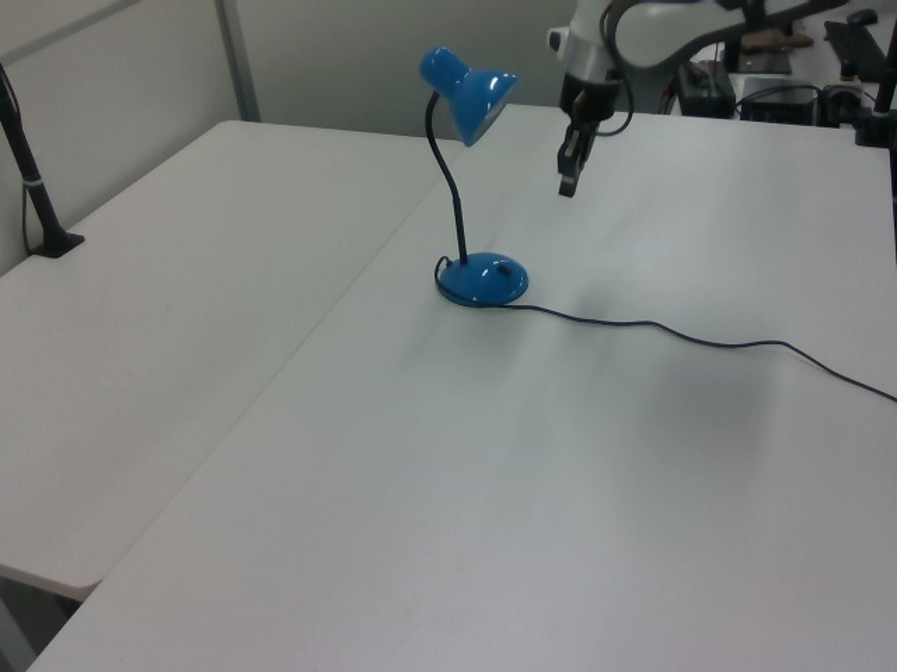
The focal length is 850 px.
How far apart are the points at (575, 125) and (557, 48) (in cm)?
10.3
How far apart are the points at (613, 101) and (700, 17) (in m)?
0.220
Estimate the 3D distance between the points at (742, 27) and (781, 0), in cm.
4.3
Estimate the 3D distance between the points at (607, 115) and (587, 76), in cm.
6.7
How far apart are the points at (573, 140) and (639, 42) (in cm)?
21.4
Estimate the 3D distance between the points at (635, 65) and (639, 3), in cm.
6.3
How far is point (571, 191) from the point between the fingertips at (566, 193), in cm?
1.8
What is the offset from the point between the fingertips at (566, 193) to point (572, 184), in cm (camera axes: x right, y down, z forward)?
0.4, -0.9, -2.6
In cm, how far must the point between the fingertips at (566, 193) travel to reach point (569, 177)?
3.7
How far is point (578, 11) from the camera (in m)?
1.038
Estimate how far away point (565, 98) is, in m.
1.104
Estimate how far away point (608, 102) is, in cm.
109.1
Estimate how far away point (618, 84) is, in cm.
109.5
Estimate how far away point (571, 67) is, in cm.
106.9
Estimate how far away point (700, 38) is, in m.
0.894
